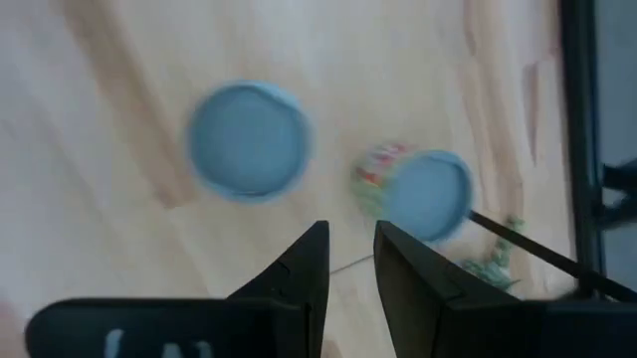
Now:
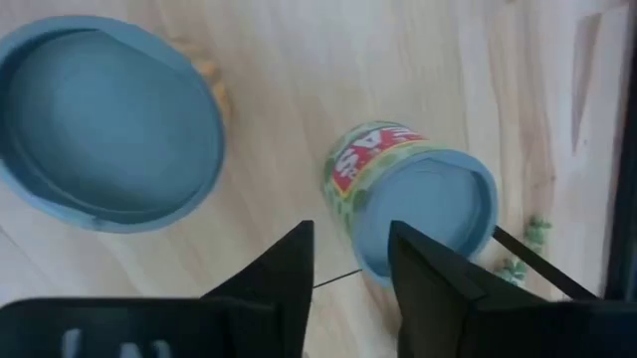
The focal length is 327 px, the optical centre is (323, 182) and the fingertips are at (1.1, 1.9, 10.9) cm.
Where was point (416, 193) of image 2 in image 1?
[420, 183]
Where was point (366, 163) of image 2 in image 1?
[386, 162]
